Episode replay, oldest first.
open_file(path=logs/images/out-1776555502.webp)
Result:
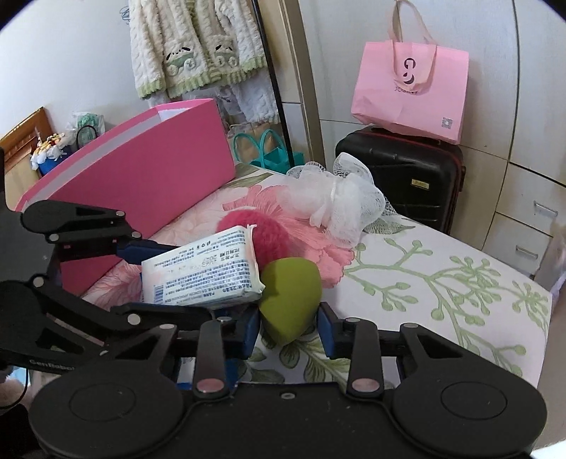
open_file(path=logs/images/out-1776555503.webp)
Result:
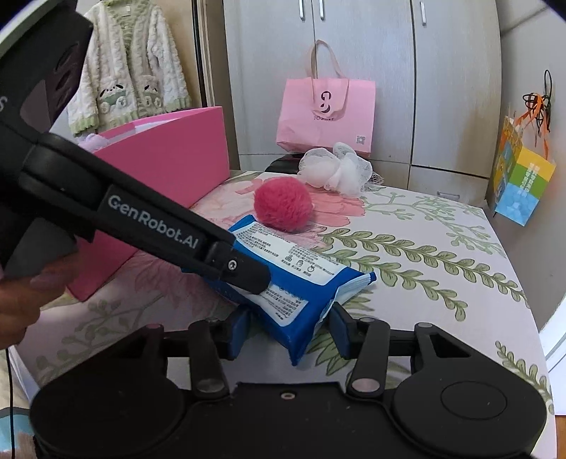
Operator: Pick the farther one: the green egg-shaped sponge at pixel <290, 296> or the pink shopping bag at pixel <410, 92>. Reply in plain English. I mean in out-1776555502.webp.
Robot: It would be the pink shopping bag.
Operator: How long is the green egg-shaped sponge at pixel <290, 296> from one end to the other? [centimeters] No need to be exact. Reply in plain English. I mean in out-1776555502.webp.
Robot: Best guess, 5 centimeters.
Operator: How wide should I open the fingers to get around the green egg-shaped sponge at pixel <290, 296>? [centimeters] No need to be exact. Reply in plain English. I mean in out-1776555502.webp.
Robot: Around 3 centimeters, I'd say.
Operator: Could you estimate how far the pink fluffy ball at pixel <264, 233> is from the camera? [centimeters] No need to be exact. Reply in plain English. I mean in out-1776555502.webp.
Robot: Looks like 18 centimeters.
